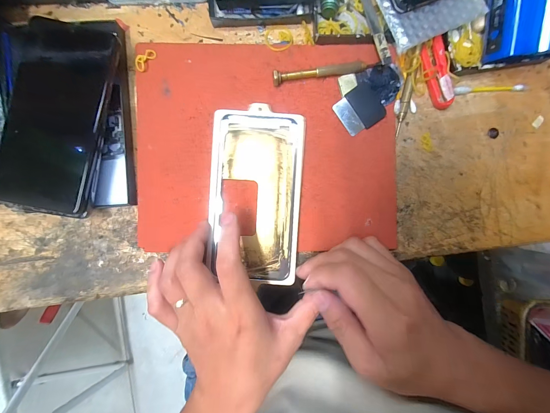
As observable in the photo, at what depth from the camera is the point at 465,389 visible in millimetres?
182

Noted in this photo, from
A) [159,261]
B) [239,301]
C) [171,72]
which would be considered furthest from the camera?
[171,72]

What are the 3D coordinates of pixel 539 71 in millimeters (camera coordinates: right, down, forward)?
(264, -135, 247)

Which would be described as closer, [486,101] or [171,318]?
[171,318]

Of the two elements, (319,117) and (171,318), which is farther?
(319,117)

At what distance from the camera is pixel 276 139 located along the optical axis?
23.8 cm

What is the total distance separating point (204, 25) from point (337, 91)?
145 mm

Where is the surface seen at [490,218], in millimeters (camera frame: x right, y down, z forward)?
(217, 12, 249)

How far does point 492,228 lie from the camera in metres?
0.249

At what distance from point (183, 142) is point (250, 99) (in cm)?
7.7

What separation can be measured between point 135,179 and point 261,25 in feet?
0.634

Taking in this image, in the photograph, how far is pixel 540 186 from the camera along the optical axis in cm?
24.8

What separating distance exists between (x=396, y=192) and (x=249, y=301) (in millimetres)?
174

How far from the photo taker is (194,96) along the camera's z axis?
239 millimetres

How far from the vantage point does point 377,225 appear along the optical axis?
0.242 metres

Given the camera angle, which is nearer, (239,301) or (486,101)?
(239,301)

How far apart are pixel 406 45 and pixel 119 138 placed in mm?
274

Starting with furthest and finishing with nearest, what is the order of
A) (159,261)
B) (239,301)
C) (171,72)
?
(171,72) → (159,261) → (239,301)

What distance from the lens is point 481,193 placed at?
9.82 inches

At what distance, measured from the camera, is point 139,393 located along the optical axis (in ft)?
3.017

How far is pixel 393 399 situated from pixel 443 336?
0.090 m

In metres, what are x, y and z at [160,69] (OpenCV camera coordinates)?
(-0.109, -0.131, 0.236)

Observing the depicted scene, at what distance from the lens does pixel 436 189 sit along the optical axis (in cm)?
24.8
